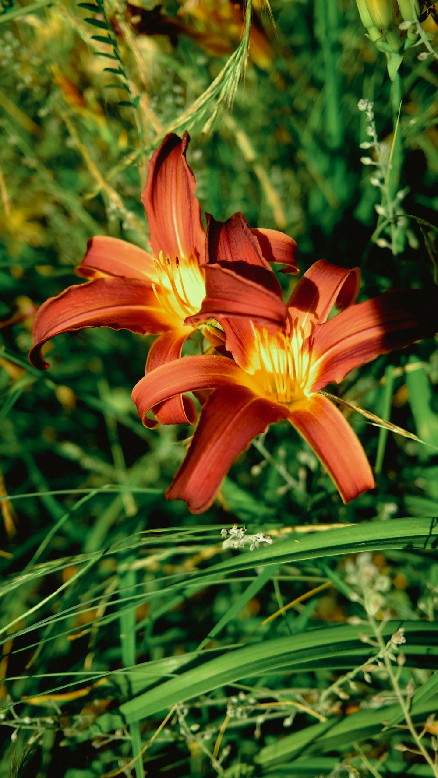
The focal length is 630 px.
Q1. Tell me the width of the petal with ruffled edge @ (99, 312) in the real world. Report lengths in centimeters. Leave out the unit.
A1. 1.9

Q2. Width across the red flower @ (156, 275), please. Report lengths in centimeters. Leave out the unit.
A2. 10.5

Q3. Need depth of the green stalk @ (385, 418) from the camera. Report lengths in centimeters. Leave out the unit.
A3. 29.1

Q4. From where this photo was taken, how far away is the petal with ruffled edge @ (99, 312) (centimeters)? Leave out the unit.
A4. 26.2

